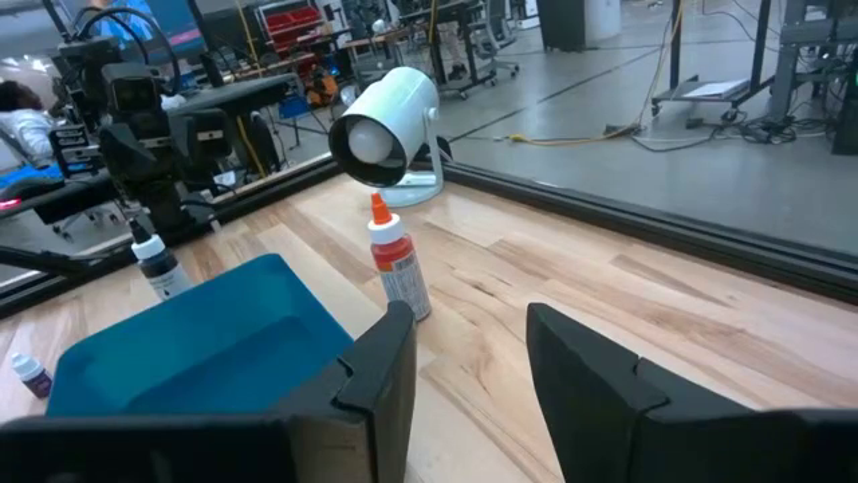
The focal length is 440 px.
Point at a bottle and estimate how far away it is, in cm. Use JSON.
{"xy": [394, 254], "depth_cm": 35.3}
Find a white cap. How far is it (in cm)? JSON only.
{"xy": [28, 368], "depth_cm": 40.7}
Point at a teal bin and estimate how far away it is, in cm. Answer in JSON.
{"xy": [209, 354], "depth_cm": 41.5}
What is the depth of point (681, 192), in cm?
214.5
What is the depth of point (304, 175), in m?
0.799
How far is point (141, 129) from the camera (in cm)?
51.7
